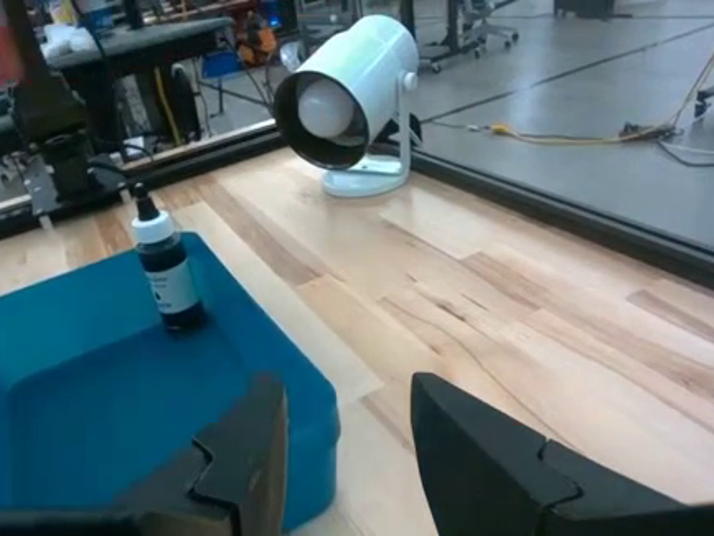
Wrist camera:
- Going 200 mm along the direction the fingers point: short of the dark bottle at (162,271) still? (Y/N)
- Y.
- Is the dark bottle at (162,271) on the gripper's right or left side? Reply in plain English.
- Left, no doubt.
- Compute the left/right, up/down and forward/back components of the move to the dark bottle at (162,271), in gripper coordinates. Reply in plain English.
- Move the gripper 112 mm to the left, 64 mm down and 283 mm forward.
